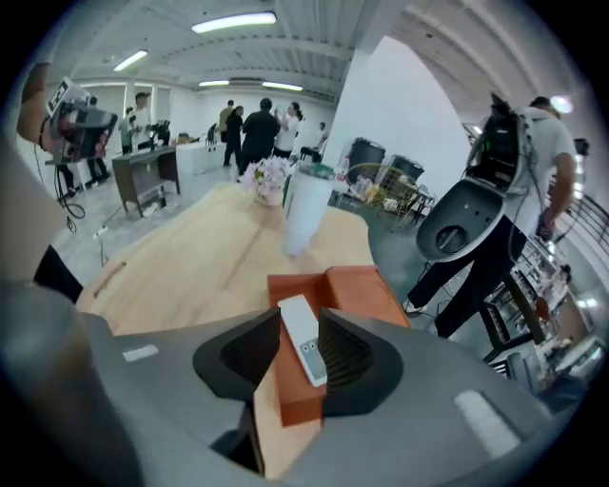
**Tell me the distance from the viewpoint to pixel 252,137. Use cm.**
171.3 centimetres

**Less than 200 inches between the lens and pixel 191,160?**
yes

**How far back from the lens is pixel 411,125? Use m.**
1.895 metres

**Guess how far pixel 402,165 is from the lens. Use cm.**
208.4 centimetres

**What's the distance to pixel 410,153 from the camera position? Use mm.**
2214 millimetres

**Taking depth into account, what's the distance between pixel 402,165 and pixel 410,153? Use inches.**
22.2 inches

